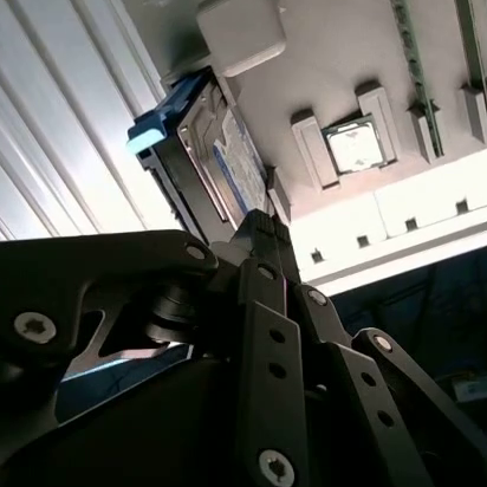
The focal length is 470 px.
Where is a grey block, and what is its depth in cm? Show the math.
Pixel: (305, 129)
Endpoints: (300, 115), (328, 186)
Apparent span = sqrt((328 - 300)**2 + (186 - 115)**2) = 76 px
True span ~ 5.6 cm
Distance = focal length * true span / apparent span = 470 * 5.6 / 76 = 34.6 cm
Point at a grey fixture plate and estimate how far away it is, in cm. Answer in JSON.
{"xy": [343, 36], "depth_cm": 29.9}
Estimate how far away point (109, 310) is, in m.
0.099
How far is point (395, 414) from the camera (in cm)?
8.8
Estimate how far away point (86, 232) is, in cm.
39.9
